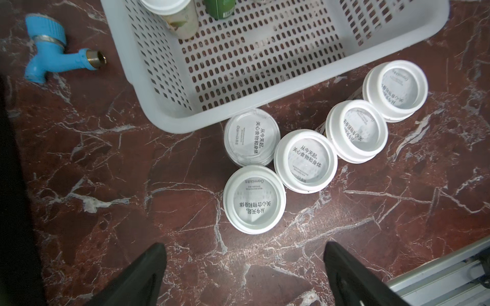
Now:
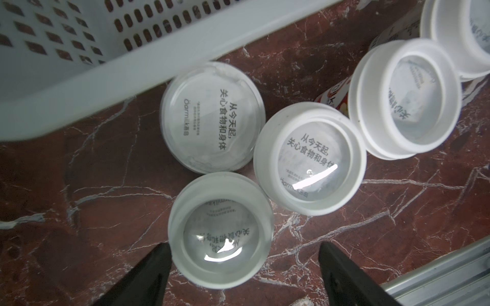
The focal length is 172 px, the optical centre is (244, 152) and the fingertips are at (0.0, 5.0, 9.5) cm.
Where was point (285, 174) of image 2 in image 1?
[292, 168]
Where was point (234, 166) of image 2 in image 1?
[263, 163]
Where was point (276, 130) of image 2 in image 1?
[286, 141]
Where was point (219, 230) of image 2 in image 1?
[253, 199]
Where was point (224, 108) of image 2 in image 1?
[258, 131]
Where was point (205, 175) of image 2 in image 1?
[245, 166]
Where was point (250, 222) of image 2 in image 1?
[271, 197]
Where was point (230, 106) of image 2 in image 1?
[260, 130]
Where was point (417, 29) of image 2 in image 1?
[363, 94]
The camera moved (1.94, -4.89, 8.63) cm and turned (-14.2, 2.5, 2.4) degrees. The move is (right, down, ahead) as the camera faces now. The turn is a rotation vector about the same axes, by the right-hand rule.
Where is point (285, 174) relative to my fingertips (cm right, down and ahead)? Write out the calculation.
In image 1: (292, 168)
Lens distortion: small
Without the rotation = (292, 168) rotated by (14.2, -2.5, -2.4) degrees = (284, 123)
Parallax in y = 123 − 174 = -51 px
Pixels from centre = 123 − 152 = -29 px
Depth = (focal length × move down − pixels from centre × move ahead) ÷ parallax = (172 × (-4.89) − (-29) × 8.63) ÷ (-51) = (-841.08 − (-250.27)) ÷ (-51) = -590.81 ÷ (-51) = 11.6 cm
Right of the camera = (x − centre x) × depth ÷ focal length = (285 − 244) × 11.6 ÷ 172 = 2.8 cm
Down from the camera = (y − centre y) × depth ÷ focal length = (174 − 152) × 11.6 ÷ 172 = 1.5 cm
Offset = (right, down, depth) − fingertips = (2.8, 1.5, 11.6) − (0.0, 5.0, 9.5) = (2.8, -3.5, 2.1) cm
If I closed now, would that point be between the fingertips? no
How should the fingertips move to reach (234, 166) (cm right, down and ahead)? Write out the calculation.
In image 1: (263, 163)
Lens distortion: small
Without the rotation = (263, 163) rotated by (14.2, -2.5, -2.4) degrees = (255, 119)
Parallax in y = 119 − 166 = -47 px
Pixels from centre = 119 − 152 = -33 px
Depth = (focal length × move down − pixels from centre × move ahead) ÷ parallax = (172 × (-4.89) − (-33) × 8.63) ÷ (-47) = (-841.08 − (-284.79)) ÷ (-47) = -556.29 ÷ (-47) = 11.8 cm
Right of the camera = (x − centre x) × depth ÷ focal length = (234 − 244) × 11.8 ÷ 172 = -0.7 cm
Down from the camera = (y − centre y) × depth ÷ focal length = (166 − 152) × 11.8 ÷ 172 = 1.0 cm
Offset = (right, down, depth) − fingertips = (-0.7, 1.0, 11.8) − (0.0, 5.0, 9.5) = (-0.7, -4.0, 2.3) cm
If I closed now, would that point be between the fingertips? no
